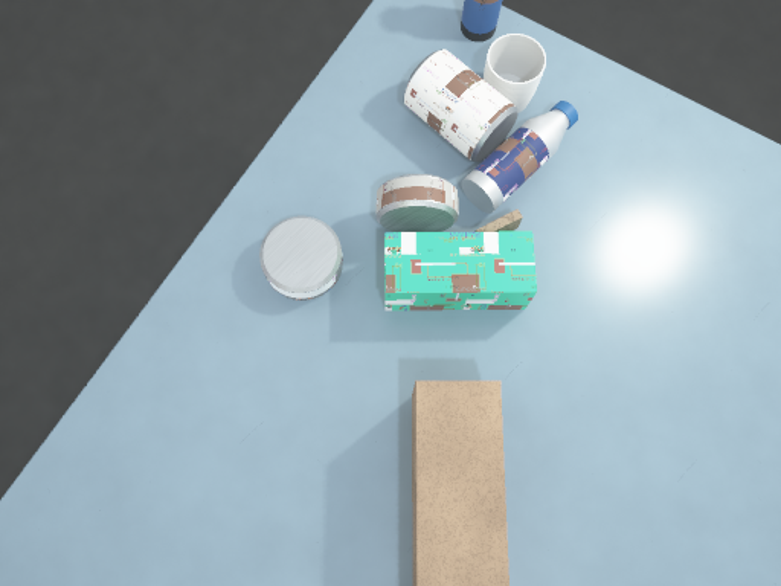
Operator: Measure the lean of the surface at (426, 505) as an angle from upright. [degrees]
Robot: 90
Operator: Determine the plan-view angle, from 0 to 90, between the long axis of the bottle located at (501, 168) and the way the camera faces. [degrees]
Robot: 44
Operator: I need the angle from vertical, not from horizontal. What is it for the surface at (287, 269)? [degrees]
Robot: 90
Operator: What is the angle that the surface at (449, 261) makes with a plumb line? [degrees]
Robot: 90
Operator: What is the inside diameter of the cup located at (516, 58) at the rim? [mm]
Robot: 60
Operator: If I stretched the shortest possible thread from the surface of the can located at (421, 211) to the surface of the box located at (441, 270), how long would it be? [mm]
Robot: 19
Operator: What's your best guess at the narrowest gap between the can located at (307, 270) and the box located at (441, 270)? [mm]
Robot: 45
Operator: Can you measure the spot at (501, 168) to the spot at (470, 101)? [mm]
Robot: 77
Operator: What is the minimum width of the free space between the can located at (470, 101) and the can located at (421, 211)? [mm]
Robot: 48
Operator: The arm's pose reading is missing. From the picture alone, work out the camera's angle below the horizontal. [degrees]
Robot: 73
